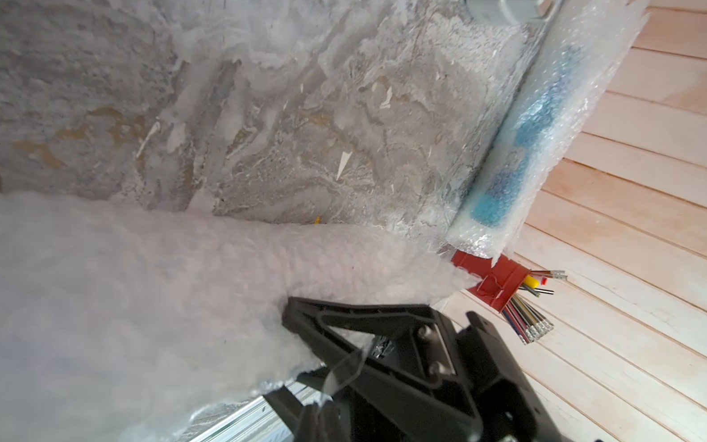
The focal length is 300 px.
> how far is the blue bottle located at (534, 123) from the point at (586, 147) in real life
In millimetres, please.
348 millimetres
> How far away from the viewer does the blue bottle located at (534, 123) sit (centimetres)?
39.4 centimetres
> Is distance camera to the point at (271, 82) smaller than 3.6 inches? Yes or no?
no
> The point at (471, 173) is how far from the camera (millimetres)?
423 millimetres
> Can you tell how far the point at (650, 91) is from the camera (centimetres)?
59.7 centimetres
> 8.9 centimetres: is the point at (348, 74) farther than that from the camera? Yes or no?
yes
